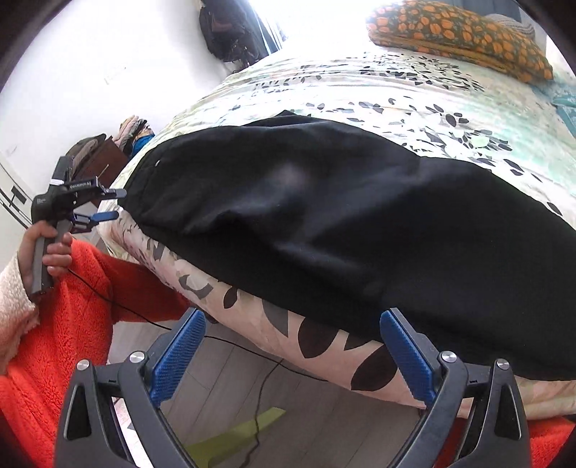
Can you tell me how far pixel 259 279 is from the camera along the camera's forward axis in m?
0.177

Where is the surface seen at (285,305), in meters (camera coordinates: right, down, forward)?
(-0.004, 0.044, 0.162)

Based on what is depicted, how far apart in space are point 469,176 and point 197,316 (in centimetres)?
24.9

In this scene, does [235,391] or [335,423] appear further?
[235,391]

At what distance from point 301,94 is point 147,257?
443 mm

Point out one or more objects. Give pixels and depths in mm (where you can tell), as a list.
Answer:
- pants (323,209): 190 mm
- thin cable (260,354)

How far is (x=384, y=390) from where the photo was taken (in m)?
0.131

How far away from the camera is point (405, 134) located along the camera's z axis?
24.5cm

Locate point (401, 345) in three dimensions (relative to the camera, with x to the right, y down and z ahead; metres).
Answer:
(0.049, 0.043, 0.083)

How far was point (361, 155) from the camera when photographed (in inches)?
8.21

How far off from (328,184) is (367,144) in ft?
0.231

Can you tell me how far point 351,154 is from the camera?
0.212 metres

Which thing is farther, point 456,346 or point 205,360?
point 205,360

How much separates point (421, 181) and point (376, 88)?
0.337 metres

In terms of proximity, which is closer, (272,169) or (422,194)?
(422,194)

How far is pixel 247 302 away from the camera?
18.3 cm

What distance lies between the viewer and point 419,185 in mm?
169

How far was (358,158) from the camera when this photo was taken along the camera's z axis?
208mm
